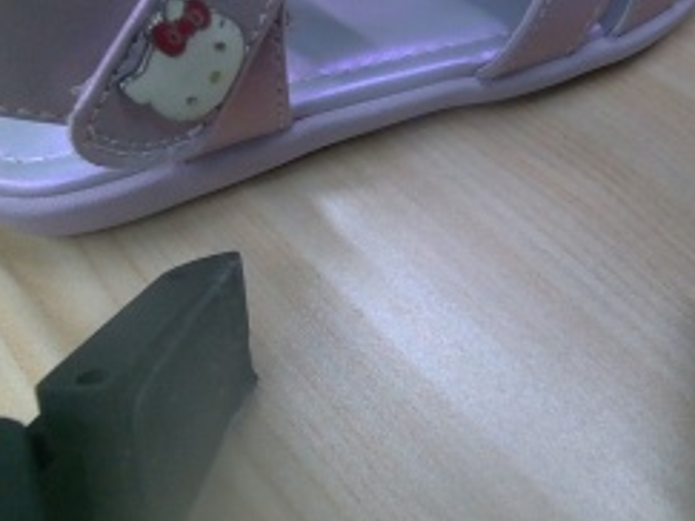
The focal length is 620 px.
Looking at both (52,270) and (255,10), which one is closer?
(255,10)

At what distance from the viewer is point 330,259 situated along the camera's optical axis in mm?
115

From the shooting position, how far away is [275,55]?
9.7cm

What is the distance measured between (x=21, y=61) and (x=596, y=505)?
0.316ft

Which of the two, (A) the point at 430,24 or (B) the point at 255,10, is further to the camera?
(A) the point at 430,24

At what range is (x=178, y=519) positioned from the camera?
7.2cm

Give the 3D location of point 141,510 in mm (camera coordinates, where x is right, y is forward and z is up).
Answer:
(-20, 65, -25)

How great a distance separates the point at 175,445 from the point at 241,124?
54 millimetres

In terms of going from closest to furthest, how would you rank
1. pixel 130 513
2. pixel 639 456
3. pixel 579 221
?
1. pixel 130 513
2. pixel 639 456
3. pixel 579 221

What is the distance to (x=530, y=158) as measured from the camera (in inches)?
4.69

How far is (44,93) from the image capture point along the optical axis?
0.081 m

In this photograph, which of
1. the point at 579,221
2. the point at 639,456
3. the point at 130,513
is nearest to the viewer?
the point at 130,513

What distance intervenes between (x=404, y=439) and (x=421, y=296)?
25 mm

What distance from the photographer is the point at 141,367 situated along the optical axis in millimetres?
66

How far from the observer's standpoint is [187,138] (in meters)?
0.096

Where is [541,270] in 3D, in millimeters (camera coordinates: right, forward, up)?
(35, 108, -2)

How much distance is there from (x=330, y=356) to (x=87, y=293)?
4.6cm

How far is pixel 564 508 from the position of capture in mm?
89

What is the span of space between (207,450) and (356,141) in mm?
69

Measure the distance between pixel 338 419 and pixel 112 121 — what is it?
0.054m

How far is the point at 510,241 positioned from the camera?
111mm

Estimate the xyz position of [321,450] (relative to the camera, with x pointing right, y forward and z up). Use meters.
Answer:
(-0.004, 0.099, -0.030)

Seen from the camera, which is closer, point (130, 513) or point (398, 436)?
point (130, 513)
